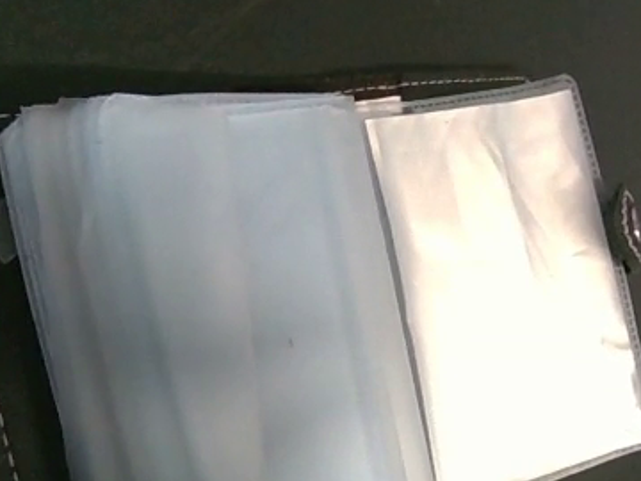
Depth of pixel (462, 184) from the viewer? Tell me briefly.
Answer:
164 millimeters or so.
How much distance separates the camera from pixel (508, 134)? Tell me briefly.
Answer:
168 millimeters from the camera.
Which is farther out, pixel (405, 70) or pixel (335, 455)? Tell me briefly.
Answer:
Pixel (405, 70).
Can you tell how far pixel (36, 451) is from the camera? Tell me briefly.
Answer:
Maybe 105 millimeters.
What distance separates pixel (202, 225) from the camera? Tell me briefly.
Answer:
108 millimeters or so.
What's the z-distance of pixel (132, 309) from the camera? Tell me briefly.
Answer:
About 100 millimeters from the camera.
